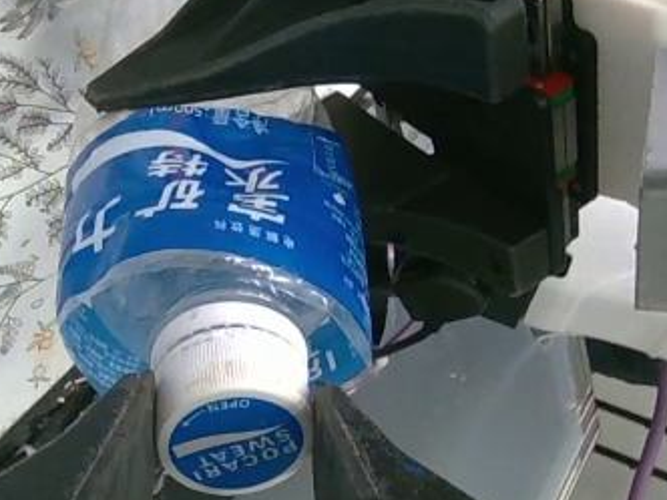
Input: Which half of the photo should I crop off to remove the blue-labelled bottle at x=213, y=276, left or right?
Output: Left.
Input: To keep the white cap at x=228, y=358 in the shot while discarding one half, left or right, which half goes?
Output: Right.
